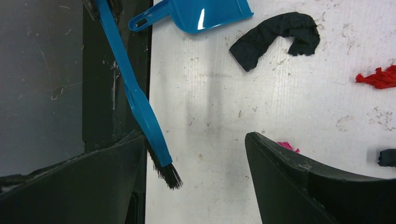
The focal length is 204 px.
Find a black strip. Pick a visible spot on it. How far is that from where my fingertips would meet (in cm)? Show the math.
Where the fingertips would meet: pixel (192, 136), depth: about 14.9 cm
Black strip: pixel (275, 29), depth: about 28.0 cm
Ahead = object depth - fingertip depth = 28.0 - 14.9 = 13.1 cm
Right of the fingertips: about 11.3 cm
Down from the fingertips: about -13.3 cm
Total distance = sqrt(ahead^2 + right^2 + down^2) = sqrt(13.1^2 + 11.3^2 + (-13.3)^2) = 21.8 cm
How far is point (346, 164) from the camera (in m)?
0.290
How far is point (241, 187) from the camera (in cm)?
32.9
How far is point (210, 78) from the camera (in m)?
0.327
